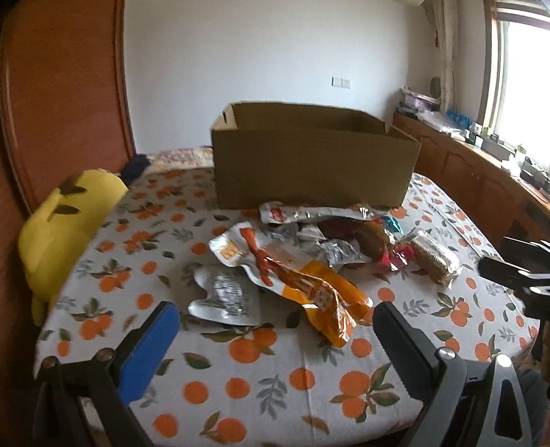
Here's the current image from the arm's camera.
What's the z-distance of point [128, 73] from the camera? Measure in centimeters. ~145.8cm
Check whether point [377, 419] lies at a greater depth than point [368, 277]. Nope
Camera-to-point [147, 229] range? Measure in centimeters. ~29.9cm
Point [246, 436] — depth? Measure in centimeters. ~11.3cm
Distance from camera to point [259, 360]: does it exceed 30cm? Nope
